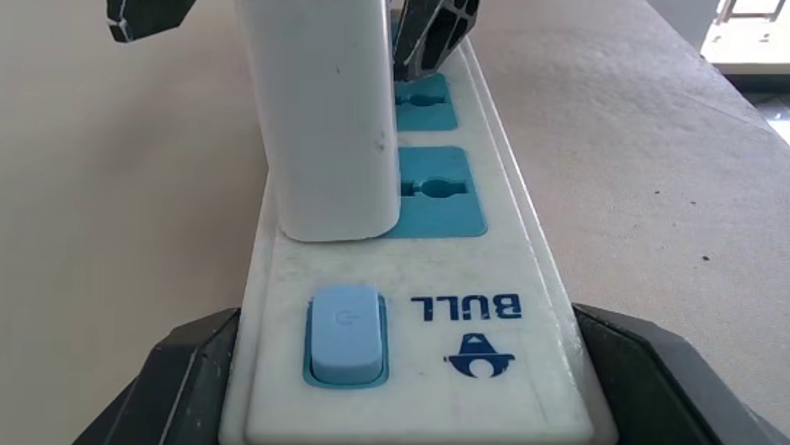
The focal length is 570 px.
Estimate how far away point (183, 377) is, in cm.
7.4
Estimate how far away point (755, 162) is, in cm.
18.2
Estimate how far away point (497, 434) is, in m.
0.077
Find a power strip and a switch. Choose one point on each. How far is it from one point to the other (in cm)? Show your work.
Power strip: at (487, 418), depth ≈ 7.9 cm
Switch: at (344, 345), depth ≈ 8.6 cm
Gap in the image plane ≈ 2.2 cm
Depth gap = 8.6 − 7.9 = 0.7 cm
Distance = √(gap in the image plane² + depth gap²) = √(2.2² + 0.7²) = 2.3 cm
